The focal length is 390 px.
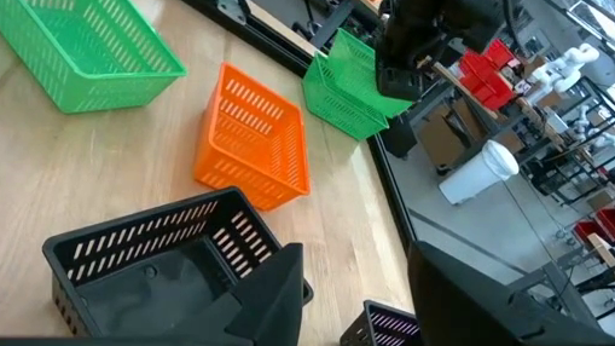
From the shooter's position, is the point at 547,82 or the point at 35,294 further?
the point at 547,82

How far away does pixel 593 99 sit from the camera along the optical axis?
387.0 cm

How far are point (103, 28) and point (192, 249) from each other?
0.813 feet

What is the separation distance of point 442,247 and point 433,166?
1164mm

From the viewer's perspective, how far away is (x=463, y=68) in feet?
9.179

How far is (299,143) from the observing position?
443 millimetres

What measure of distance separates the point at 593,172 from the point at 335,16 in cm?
310.3

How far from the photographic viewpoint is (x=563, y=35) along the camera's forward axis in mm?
4102

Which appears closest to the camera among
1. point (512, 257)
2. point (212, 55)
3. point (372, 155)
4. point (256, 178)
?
point (256, 178)

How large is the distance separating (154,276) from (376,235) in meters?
0.323

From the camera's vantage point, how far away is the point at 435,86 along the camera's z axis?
3.227 metres

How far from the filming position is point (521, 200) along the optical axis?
4241 mm

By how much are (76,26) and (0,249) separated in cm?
26.2

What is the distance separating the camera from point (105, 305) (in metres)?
0.251

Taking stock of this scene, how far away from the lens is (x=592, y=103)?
3877mm

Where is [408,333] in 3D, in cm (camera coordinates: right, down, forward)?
(10.2, 16.0, 38.3)

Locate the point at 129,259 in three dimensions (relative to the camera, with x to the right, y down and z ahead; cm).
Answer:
(-12.3, 6.0, 27.2)

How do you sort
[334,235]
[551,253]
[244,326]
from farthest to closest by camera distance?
[551,253], [334,235], [244,326]

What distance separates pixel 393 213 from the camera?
0.607 meters

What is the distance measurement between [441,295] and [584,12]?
524.5cm

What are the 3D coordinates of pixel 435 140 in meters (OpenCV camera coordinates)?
(1.233, -0.305, 3.762)

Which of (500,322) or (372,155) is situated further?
(372,155)

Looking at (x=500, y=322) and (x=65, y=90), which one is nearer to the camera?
(x=500, y=322)
